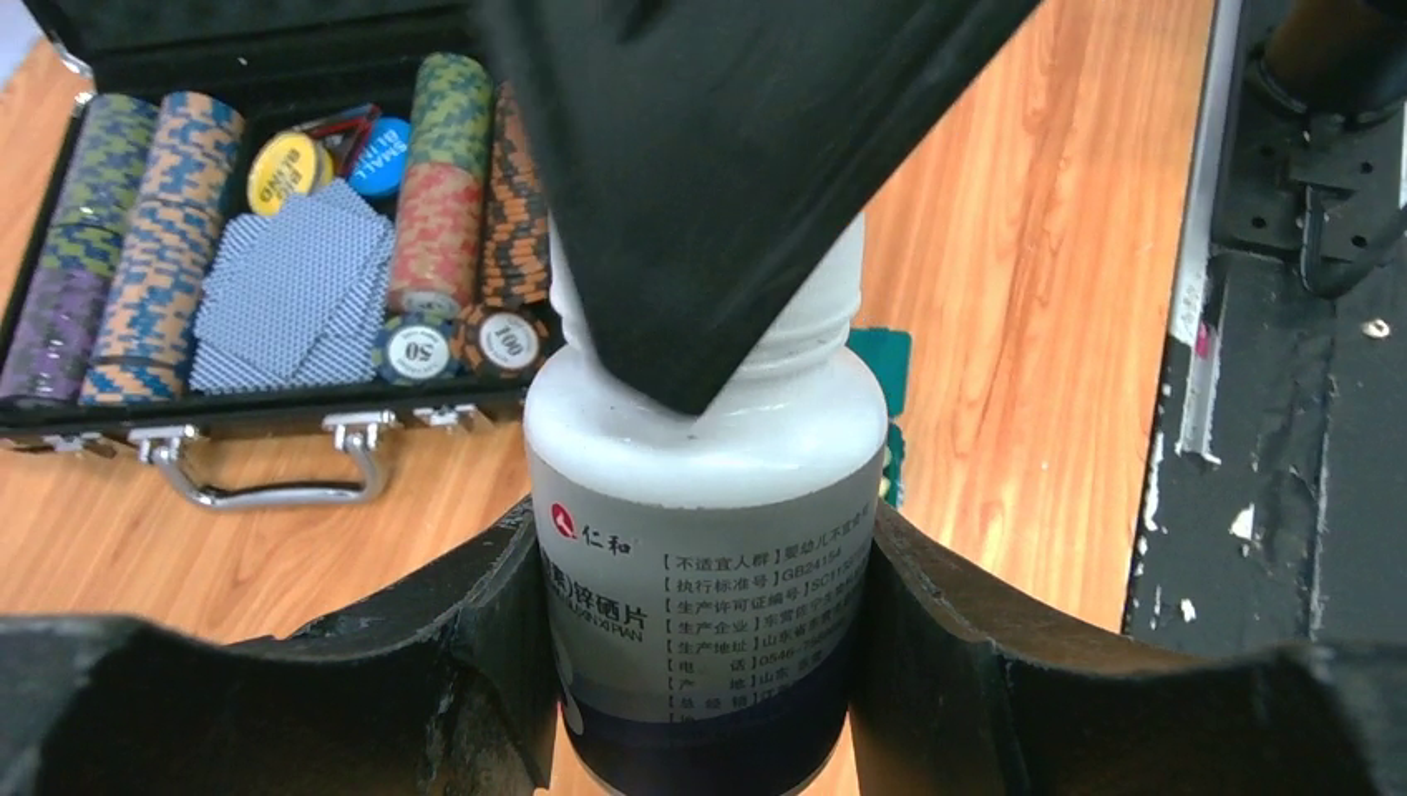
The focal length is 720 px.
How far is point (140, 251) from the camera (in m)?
0.343
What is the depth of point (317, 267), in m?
0.352
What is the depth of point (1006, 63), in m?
0.377
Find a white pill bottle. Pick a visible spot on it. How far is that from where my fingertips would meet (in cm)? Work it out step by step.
Where the fingertips would meet: at (709, 489), depth ≈ 14.9 cm
White pill bottle: at (705, 513), depth ≈ 8.0 cm
Ahead = object depth - fingertip depth = 8.0 - 14.9 = -6.9 cm
Right of the fingertips ≈ 0.0 cm
Down from the fingertips ≈ -0.5 cm
Distance = √(ahead² + right² + down²) = √((-6.9)² + 0.0² + (-0.5)²) = 6.9 cm
